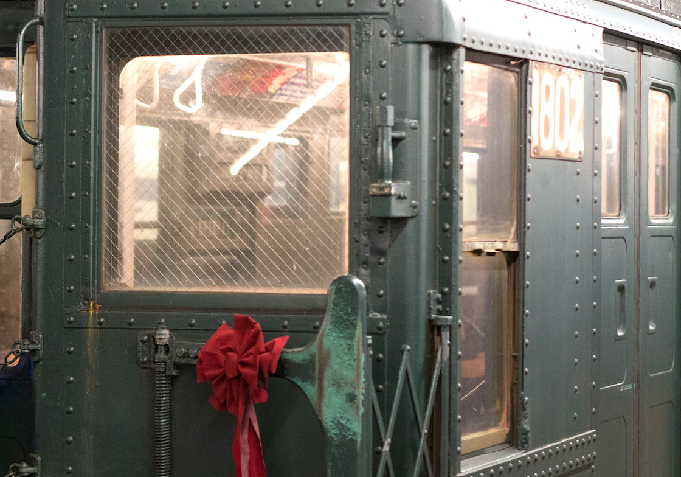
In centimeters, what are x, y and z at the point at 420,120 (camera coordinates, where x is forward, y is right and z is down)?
(376, 25, -37)

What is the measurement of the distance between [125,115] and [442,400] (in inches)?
53.9

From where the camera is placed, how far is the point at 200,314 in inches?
149

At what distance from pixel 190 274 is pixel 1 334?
896 mm

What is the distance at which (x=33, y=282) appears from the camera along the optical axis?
13.0 ft

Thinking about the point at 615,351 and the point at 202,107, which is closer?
the point at 202,107

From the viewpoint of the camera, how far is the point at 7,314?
14.0 ft

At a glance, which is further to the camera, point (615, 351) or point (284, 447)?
point (615, 351)

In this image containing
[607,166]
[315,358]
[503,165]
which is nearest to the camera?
[315,358]

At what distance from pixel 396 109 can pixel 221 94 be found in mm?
562

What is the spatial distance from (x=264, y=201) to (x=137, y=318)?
0.55m

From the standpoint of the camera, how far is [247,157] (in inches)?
150

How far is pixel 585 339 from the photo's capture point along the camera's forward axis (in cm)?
472

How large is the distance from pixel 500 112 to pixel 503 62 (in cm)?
17

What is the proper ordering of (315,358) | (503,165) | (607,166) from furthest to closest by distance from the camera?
(607,166)
(503,165)
(315,358)

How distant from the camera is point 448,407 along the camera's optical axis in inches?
151

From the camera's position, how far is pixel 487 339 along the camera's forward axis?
4201mm

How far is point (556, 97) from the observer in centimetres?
446

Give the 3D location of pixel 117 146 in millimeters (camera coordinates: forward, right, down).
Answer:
(3816, -725, -297)

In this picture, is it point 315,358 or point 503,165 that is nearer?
point 315,358

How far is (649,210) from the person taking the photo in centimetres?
561

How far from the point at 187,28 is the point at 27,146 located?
29.7 inches

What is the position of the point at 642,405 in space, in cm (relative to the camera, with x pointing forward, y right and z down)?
(547, 135, 75)
